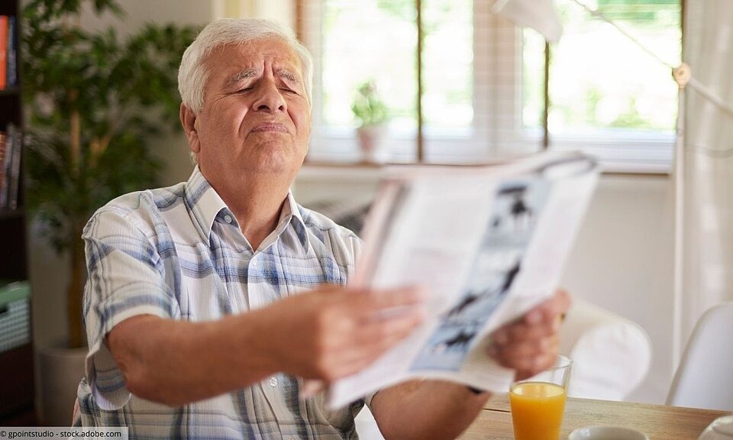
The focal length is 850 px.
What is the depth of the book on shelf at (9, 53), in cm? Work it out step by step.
Edges: (8, 16), (8, 87)
Physical span ≈ 24.0 cm
Span in pixels = 87 - 16 = 71 px
Depth = focal length * physical span / span in pixels = 850 * 24.0 / 71 = 287.3 cm
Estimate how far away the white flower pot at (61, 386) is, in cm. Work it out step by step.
Edges: (61, 347), (61, 426)
Physical span ≈ 30.0 cm
Span in pixels = 426 - 347 = 79 px
Depth = focal length * physical span / span in pixels = 850 * 30.0 / 79 = 322.8 cm
